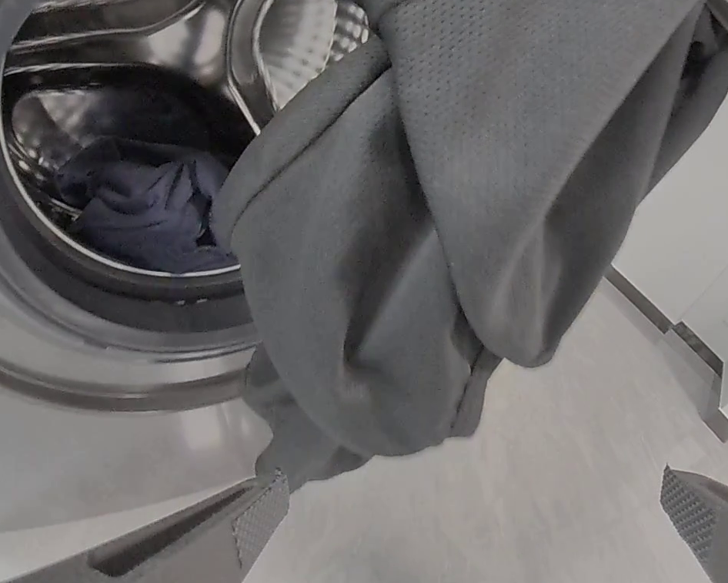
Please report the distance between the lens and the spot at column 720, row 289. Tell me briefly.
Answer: The depth is 176.0 cm.
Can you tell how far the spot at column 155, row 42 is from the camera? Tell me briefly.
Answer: Depth: 37.5 cm.
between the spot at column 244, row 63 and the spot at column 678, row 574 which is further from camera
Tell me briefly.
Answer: I think the spot at column 678, row 574.
